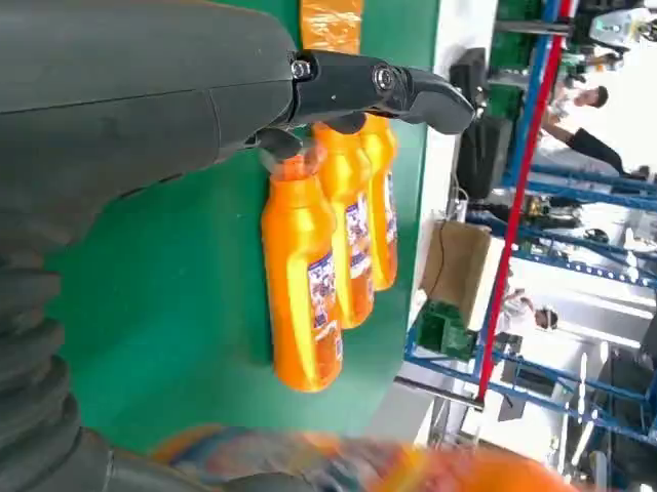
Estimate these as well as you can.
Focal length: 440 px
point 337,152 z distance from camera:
47 cm
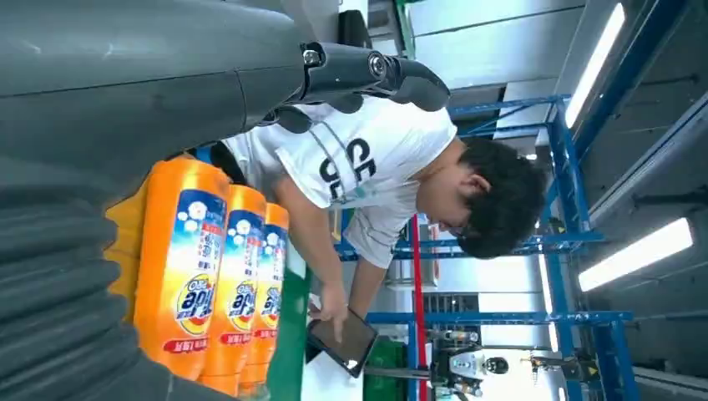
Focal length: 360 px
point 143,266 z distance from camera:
36 cm
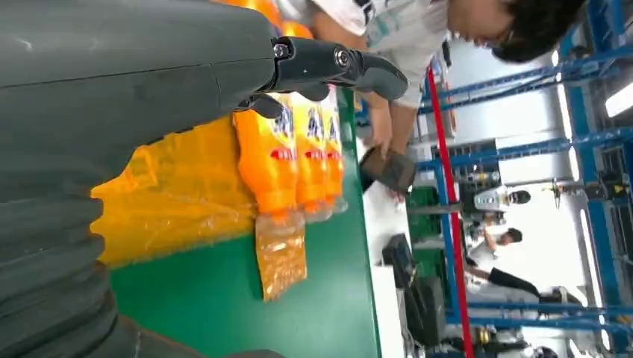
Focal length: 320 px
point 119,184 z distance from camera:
27 cm
